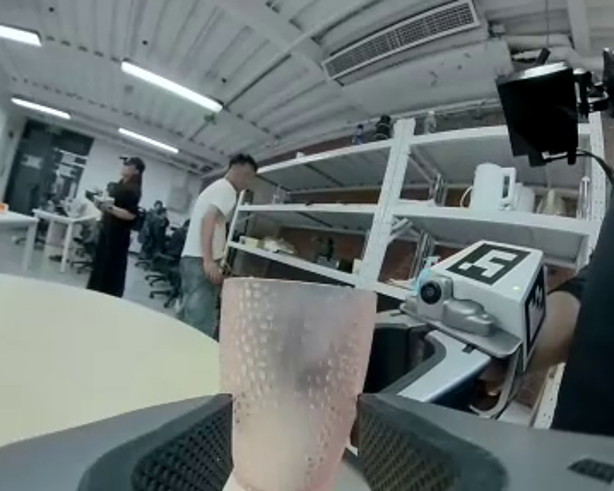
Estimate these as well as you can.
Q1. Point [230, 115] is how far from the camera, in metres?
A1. 3.863 m

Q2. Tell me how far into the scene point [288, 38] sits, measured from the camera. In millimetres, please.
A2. 1920 mm

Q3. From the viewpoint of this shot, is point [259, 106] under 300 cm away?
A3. No

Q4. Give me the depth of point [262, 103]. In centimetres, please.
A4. 343.6 cm

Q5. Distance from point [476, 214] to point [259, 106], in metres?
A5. 3.402 m

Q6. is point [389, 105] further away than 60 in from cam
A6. Yes

